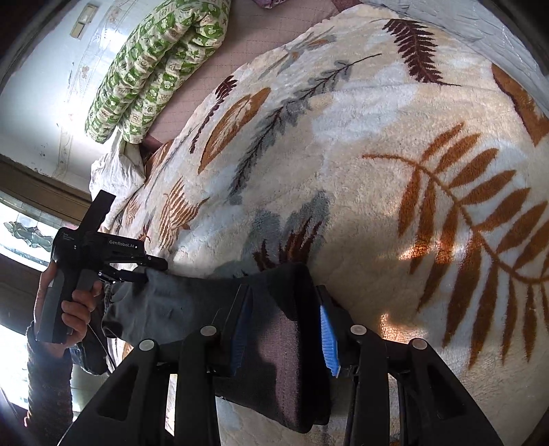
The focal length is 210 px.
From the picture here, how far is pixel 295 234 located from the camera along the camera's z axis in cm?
15.7

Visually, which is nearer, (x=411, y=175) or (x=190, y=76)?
(x=411, y=175)

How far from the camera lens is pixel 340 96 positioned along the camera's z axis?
0.168m

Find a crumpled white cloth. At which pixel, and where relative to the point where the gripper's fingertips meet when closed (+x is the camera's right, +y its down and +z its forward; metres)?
(117, 178), offset (-0.543, -0.226, 0.400)

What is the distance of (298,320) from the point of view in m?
0.111

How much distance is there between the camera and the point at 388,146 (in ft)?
0.413

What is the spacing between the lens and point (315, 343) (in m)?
0.108

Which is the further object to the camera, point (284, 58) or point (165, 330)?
point (284, 58)

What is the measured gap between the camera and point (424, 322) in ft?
0.267

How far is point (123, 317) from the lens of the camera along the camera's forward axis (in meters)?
0.316

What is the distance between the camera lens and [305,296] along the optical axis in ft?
0.398

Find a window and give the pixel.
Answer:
[24,226]

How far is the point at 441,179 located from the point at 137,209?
2.270ft

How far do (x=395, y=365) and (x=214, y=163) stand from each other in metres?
0.307

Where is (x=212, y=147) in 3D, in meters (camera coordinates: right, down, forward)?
(-0.110, -0.145, 0.309)

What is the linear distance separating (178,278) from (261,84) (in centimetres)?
32.6

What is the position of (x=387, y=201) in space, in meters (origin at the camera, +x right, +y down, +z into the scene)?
(0.067, -0.021, 0.118)

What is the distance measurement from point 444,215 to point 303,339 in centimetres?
10.7

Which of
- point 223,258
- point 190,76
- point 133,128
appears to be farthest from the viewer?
point 133,128

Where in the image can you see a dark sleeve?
(45, 384)
